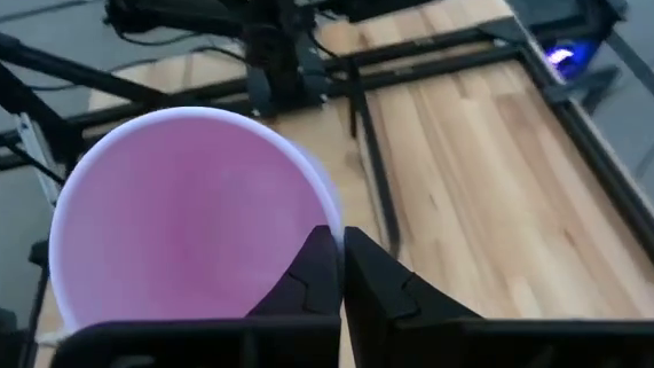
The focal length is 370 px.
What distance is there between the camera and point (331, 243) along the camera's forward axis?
0.092m

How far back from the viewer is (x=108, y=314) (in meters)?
0.111

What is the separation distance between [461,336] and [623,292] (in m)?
0.492

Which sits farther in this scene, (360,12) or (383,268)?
(360,12)

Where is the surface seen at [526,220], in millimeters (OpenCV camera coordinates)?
(242, 45, 463)

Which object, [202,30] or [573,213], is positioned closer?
[573,213]

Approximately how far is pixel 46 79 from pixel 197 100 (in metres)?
0.211

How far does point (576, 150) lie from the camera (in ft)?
1.645

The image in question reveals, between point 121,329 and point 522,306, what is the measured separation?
46.4 centimetres

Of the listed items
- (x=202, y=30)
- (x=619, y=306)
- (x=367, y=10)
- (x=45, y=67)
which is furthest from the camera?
(x=202, y=30)

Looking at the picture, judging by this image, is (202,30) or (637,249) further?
(202,30)

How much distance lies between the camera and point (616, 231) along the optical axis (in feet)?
1.463

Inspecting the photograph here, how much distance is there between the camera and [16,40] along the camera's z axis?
424 mm

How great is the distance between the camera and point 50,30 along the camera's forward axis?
2072 mm

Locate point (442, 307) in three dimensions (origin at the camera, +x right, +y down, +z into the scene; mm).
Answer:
(19, 21, 63)

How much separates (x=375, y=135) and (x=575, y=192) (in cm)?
26.1

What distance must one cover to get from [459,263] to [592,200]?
18.6cm

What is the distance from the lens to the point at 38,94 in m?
0.521

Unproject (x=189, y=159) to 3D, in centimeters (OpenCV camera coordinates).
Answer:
(-4.9, -0.8, 12.9)

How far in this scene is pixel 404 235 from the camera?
0.468 meters

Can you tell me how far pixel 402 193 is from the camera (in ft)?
1.631

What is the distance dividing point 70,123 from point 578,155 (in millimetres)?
740

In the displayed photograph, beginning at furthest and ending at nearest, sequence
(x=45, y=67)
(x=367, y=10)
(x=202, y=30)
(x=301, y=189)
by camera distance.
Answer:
(x=202, y=30) > (x=45, y=67) > (x=367, y=10) > (x=301, y=189)
